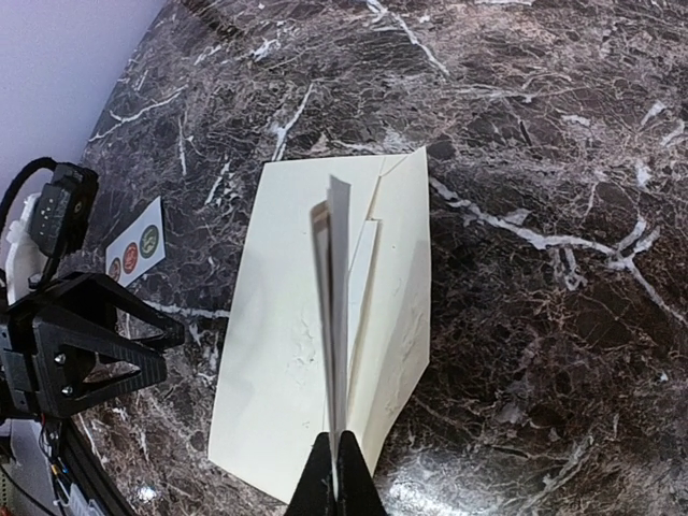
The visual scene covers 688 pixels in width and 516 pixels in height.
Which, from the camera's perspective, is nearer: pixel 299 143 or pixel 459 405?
pixel 459 405

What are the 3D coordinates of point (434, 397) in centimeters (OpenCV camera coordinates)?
(5.0, 6.8, 16.9)

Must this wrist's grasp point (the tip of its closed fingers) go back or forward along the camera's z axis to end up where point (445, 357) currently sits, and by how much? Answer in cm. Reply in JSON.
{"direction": "forward", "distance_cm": 7.8}

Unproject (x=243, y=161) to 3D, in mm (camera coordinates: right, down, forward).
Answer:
(-72, -77, 279)

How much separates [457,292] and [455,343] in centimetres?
2.5

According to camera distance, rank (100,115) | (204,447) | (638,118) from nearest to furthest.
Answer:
1. (638,118)
2. (204,447)
3. (100,115)

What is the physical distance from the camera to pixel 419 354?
17.8 cm

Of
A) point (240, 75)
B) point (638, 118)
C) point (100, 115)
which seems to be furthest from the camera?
point (100, 115)

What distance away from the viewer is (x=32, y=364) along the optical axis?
0.504 ft

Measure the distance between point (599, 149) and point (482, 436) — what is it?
0.516ft

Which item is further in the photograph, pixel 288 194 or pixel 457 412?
pixel 288 194

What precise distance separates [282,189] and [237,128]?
0.09 m

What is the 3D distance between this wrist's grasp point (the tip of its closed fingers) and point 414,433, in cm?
9.2

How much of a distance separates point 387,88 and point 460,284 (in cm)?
13.9

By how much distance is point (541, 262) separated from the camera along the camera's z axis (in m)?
0.16

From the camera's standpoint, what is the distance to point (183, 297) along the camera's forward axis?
0.910ft

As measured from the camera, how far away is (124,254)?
0.34 m

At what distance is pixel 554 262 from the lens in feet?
0.51

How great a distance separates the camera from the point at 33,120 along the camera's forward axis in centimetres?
44.7

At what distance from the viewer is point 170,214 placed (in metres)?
0.31

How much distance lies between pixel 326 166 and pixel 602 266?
6.81 inches

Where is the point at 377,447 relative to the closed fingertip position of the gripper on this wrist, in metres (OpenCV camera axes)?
(0.023, 0.047, 0.082)

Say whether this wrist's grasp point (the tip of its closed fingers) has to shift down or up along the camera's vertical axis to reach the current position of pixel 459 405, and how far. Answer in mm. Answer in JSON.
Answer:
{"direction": "down", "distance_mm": 19}

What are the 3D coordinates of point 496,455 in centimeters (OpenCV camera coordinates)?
(7.7, 9.3, 14.6)

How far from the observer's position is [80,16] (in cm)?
44.9

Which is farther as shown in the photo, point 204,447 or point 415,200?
point 204,447

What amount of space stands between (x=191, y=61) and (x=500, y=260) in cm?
40.9
